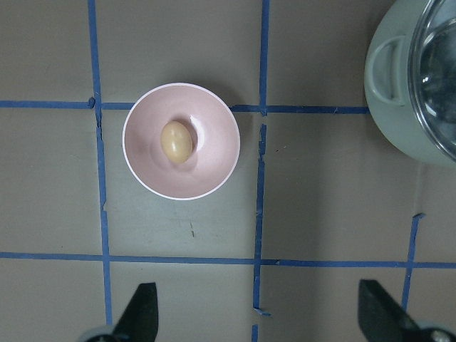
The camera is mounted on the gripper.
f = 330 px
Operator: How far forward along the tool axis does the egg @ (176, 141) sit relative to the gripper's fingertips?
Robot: ~29.0 cm
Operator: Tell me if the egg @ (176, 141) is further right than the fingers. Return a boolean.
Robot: False
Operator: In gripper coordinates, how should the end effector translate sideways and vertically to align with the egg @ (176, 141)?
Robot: 8.5 cm left / 6.8 cm up
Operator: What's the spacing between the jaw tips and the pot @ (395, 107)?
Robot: ~30.0 cm
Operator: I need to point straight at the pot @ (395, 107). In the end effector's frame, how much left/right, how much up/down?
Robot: 17.3 cm right / 10.8 cm up
